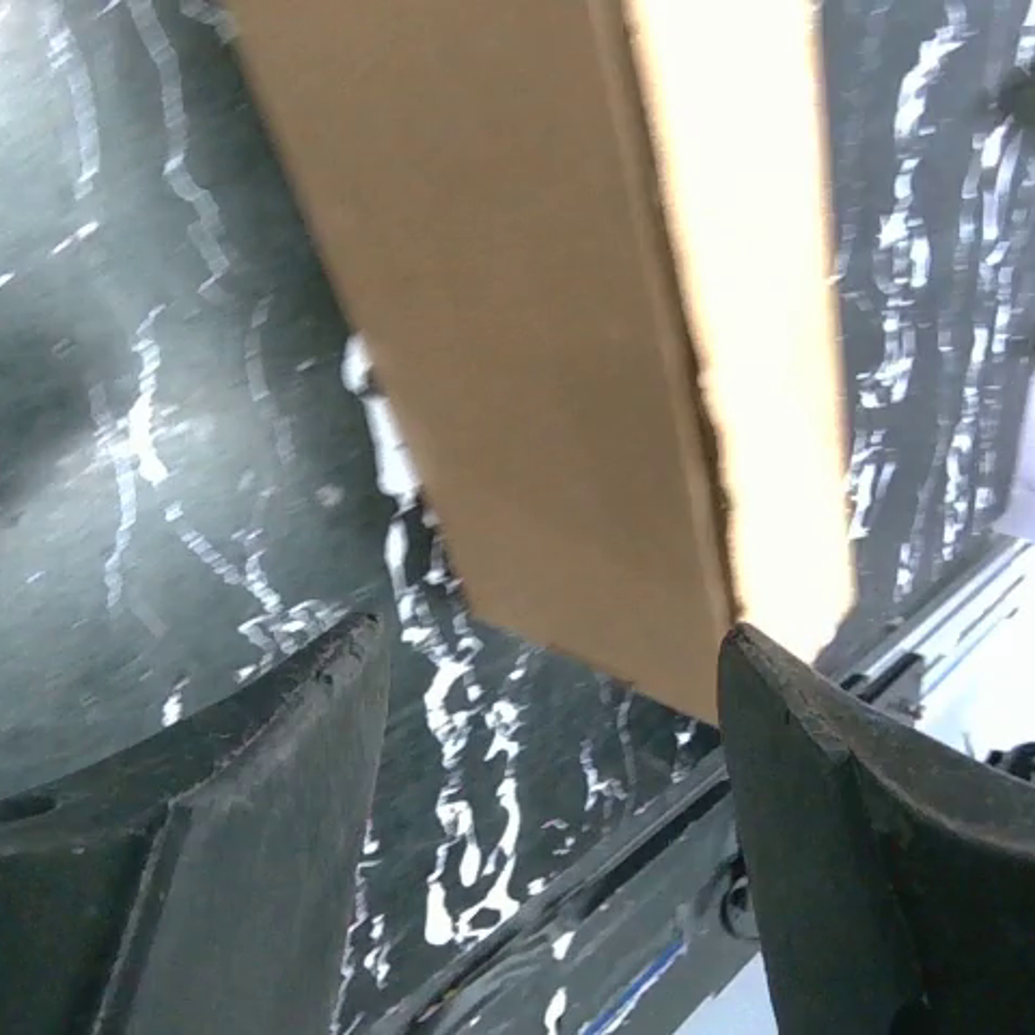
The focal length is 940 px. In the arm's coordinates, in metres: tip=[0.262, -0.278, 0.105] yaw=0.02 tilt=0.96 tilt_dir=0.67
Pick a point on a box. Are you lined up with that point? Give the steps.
Box: at (557, 152)
Going straight down, the gripper lands at: (242, 509)
Error right in the picture ~ 0.016 m
Error up in the picture ~ 0.073 m
Picture right, in the arm's axes = (cos(yaw), sin(yaw)) = (cos(0.02), sin(0.02)) = (1.000, 0.020)
Picture up, in the arm's axes = (-sin(yaw), cos(yaw)) = (-0.020, 1.000)
Move = error right * picture right + error up * picture up = 0.016 * (1.000, 0.020) + 0.073 * (-0.020, 1.000) = (0.015, 0.073) m
Goal = tip + move = (0.262, -0.278) + (0.015, 0.073) = (0.277, -0.205) m
Distance to move = sqrt(0.015**2 + 0.073**2) = 0.075 m
Lined up (within 0.02 m)? 0.075 >= 0.02, so no
